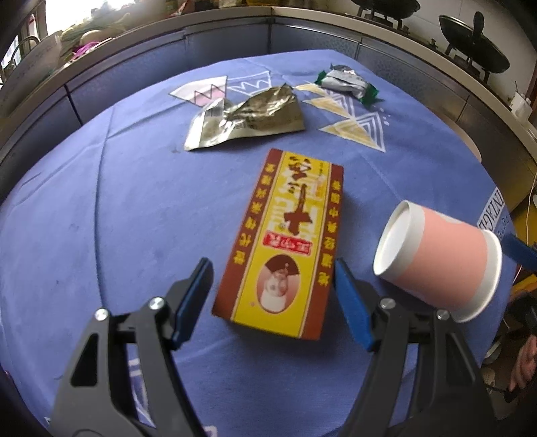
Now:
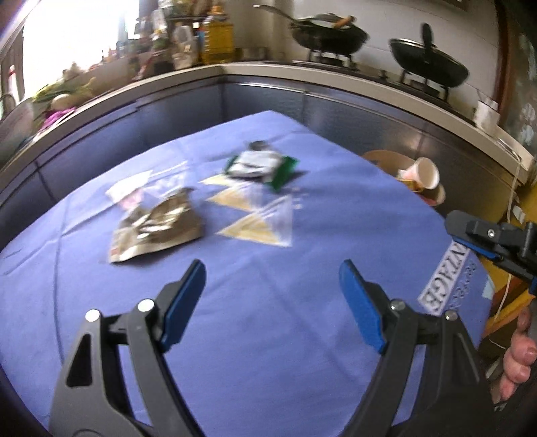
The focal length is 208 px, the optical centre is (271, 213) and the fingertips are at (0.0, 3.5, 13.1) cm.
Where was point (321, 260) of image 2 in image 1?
[411, 169]
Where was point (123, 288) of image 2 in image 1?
[206, 177]
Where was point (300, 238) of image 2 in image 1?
[392, 148]
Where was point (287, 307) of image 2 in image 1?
[397, 200]
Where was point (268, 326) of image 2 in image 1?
[386, 214]
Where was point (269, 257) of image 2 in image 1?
[372, 157]
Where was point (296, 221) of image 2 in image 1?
[387, 134]
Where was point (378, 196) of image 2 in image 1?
[441, 136]
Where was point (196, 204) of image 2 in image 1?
[298, 100]
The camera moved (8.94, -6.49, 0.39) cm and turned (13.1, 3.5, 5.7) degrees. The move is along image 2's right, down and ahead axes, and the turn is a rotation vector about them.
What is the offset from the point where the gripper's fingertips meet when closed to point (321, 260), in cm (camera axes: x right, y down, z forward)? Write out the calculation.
In image 1: (411, 169)
Lens distortion: too large to triangulate
Depth ≈ 20.0 cm
Right of the camera ≈ 4.9 cm
Down from the camera ≈ 4.7 cm
From the fingertips = (right, down, depth) - fingertips = (4.9, 4.7, 20.0) - (0.0, 3.5, 13.1) = (4.9, 1.2, 6.9) cm
Is that point where the fingertips would close? no
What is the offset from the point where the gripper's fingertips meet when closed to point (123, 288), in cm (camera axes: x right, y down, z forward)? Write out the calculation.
In image 1: (206, 177)
Lens distortion: too large to triangulate
Depth ≈ 16.2 cm
Right of the camera ≈ -15.2 cm
Down from the camera ≈ 7.6 cm
From the fingertips = (right, down, depth) - fingertips = (-15.2, 7.6, 16.2) - (0.0, 3.5, 13.1) = (-15.2, 4.1, 3.1) cm
Is that point where the fingertips would close? no
